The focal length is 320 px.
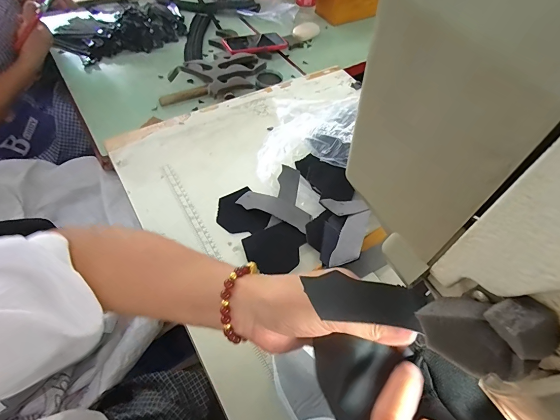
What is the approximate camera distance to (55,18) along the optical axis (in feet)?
2.961

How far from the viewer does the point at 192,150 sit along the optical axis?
23.07 inches

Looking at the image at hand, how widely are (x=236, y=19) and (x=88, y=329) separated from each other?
96.2 cm

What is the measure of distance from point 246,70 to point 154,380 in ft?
2.247

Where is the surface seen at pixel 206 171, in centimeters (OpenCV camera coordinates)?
(-13.0, -6.8, 56.1)

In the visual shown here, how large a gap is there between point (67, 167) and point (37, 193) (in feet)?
0.274

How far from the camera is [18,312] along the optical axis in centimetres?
23.6

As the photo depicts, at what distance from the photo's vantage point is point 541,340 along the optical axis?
0.362 ft

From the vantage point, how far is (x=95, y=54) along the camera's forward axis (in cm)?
82.3

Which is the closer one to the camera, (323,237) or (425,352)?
(425,352)

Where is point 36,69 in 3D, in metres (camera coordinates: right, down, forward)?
(-0.591, -0.339, 0.773)

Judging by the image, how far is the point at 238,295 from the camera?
0.798 feet

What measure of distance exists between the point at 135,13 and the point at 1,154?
19.55 inches

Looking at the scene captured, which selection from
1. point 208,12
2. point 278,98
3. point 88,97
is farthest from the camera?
point 208,12

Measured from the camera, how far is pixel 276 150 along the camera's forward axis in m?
0.568

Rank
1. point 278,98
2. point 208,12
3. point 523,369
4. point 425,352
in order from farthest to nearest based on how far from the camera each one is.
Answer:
point 208,12 → point 278,98 → point 425,352 → point 523,369

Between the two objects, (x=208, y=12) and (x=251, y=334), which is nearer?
(x=251, y=334)

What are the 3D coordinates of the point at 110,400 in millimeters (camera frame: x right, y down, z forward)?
(-267, 299, 503)

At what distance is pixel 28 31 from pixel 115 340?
678mm

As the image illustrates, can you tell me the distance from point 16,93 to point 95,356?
668 millimetres

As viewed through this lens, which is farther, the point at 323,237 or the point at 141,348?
the point at 141,348

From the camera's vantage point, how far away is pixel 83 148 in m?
0.871

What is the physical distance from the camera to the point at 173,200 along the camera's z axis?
52.8cm
